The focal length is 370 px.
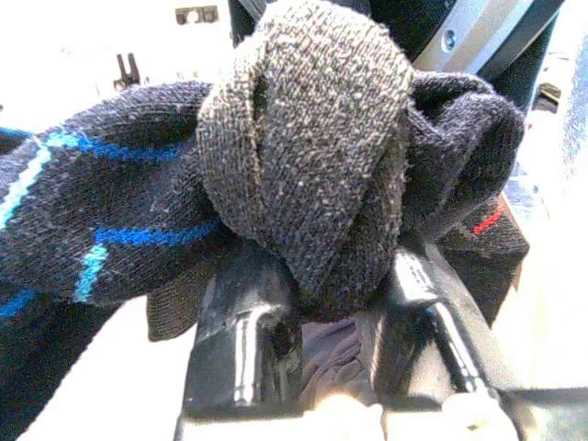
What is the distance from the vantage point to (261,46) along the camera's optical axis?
59 millimetres

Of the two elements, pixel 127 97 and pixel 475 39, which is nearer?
pixel 127 97

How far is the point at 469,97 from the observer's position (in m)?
0.07

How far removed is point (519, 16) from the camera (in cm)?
20.9

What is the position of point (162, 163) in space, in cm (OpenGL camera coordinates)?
(-2.2, 0.9, -6.3)

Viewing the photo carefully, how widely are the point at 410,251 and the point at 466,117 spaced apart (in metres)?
0.03

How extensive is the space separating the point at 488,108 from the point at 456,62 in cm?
20.8

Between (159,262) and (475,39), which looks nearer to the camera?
(159,262)

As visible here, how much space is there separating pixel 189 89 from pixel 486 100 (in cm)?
5.3

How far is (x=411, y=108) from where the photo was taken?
61 mm

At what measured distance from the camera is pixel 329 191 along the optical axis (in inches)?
2.16

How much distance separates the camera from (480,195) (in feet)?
0.23

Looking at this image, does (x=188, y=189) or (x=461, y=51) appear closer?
(x=188, y=189)

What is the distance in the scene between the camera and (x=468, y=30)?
0.23 metres

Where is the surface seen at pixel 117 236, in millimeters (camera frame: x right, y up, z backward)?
(-29, -3, -60)

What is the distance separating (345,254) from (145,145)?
38mm

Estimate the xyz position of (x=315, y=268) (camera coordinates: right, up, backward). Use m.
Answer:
(0.003, -0.008, -0.059)

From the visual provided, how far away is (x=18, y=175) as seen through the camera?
0.190ft

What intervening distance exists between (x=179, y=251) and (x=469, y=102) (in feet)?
0.19

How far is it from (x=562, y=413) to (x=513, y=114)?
48 millimetres

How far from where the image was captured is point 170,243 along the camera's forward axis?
0.202 feet
